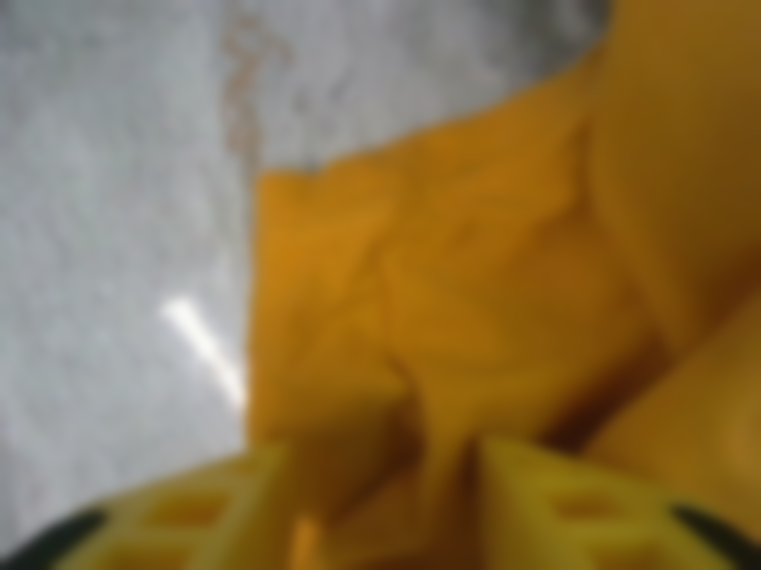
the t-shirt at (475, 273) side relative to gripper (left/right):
right
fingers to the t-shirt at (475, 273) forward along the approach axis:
3 cm
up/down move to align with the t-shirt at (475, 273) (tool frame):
up 3 cm
